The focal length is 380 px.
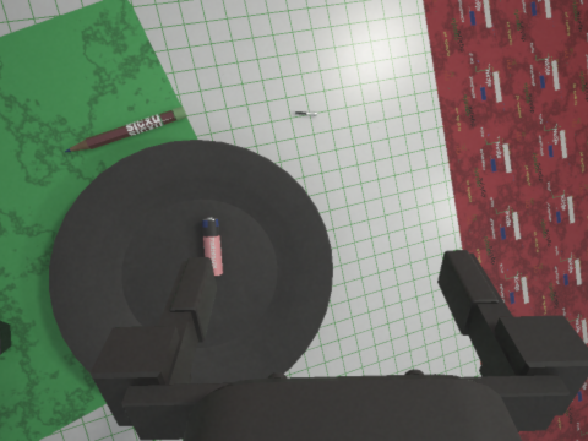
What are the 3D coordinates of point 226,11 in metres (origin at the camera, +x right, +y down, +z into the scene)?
(-0.060, -0.184, 0.336)

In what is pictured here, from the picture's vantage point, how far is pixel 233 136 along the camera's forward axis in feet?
1.138

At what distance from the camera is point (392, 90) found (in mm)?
378

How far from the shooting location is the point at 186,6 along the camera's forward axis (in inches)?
12.92

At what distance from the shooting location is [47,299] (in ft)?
1.061

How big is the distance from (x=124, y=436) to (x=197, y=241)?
0.629ft

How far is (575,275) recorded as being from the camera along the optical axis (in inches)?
56.63

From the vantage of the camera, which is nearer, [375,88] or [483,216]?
[375,88]

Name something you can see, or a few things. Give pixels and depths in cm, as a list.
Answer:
- plate [162,228]: 33.5 cm
- battery [212,243]: 33.2 cm
- pencil [130,130]: 31.7 cm

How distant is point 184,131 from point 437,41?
116.4cm

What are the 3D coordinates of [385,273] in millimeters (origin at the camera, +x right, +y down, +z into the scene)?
(95, 55, 394)

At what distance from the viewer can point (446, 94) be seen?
4.093 ft

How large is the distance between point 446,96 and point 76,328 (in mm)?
1259

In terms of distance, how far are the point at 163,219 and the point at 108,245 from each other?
49 mm

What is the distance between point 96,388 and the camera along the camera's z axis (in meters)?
0.339

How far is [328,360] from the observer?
0.389 meters
